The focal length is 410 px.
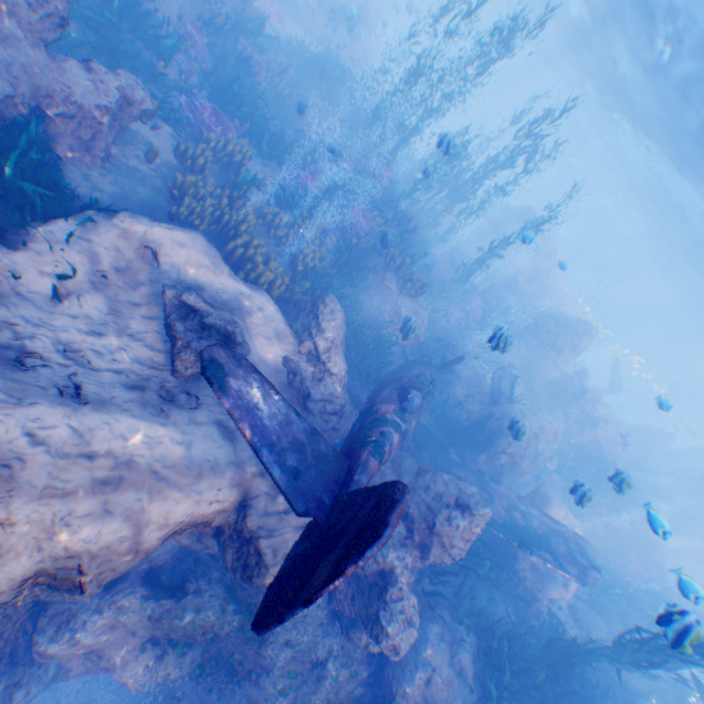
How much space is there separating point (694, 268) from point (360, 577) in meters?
43.5

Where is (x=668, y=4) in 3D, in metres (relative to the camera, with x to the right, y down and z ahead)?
(12.11, -13.30, 16.67)

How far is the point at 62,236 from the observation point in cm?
600

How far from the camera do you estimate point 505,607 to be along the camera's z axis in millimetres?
11085

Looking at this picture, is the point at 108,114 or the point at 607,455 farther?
the point at 607,455

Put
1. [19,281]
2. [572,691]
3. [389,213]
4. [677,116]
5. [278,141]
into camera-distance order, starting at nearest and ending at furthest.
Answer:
[19,281], [572,691], [278,141], [389,213], [677,116]

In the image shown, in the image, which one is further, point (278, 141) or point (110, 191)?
point (278, 141)

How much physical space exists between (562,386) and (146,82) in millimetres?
22087

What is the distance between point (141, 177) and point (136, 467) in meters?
6.61

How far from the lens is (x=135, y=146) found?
8.99 meters

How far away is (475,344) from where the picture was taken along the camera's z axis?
20.2m

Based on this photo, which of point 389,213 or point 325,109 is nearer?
point 389,213

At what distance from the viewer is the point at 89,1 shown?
9.87 metres

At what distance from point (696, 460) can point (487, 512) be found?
35413 mm

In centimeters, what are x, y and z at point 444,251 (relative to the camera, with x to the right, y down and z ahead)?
(473, -513, 2161)

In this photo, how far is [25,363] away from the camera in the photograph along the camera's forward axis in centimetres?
477

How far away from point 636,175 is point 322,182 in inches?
1375

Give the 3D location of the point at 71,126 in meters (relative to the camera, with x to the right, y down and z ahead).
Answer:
(-4.95, -3.95, 7.21)

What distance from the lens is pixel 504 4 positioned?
47.2 m

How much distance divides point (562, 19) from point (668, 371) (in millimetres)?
45694

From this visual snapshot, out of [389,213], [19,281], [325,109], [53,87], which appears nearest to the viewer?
[19,281]

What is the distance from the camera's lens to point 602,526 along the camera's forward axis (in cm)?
1955

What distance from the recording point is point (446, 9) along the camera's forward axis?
1724 centimetres
